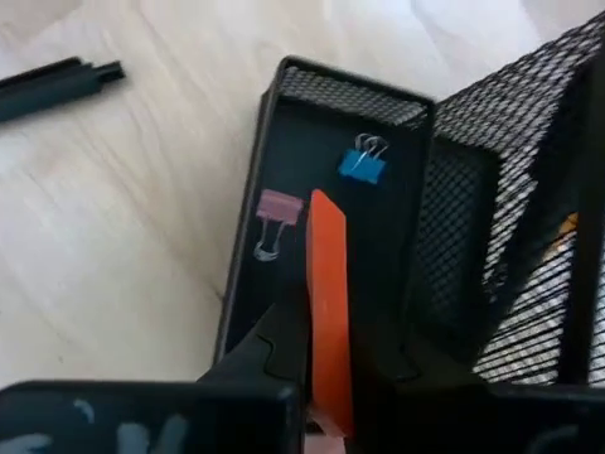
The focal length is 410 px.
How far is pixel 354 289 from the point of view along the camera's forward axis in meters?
0.161

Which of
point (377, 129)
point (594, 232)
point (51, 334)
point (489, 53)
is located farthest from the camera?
point (489, 53)

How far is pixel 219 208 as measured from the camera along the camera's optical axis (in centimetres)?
15.3

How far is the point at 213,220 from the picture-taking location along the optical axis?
152 millimetres

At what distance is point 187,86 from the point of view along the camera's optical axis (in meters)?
0.150

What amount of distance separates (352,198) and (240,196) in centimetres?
4.4

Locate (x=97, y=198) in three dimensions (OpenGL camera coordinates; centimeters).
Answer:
(-7.4, 1.0, -14.2)

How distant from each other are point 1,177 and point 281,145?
0.326 feet

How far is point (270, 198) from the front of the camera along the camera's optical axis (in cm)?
14.9

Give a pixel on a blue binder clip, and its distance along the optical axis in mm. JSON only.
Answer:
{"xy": [366, 160], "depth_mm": 161}

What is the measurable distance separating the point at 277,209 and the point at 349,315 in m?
0.073

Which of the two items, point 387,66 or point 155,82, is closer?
point 155,82

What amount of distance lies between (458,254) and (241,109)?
0.102 meters

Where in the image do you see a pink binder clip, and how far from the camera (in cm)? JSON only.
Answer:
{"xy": [276, 217], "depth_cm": 15.2}

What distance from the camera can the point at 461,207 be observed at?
0.538 feet

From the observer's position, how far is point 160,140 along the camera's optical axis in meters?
0.148

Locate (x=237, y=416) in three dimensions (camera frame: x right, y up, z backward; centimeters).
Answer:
(-0.6, -1.6, -3.5)

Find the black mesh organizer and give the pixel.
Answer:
(295,150)

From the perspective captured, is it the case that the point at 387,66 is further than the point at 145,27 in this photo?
Yes

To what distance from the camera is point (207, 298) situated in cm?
15.1
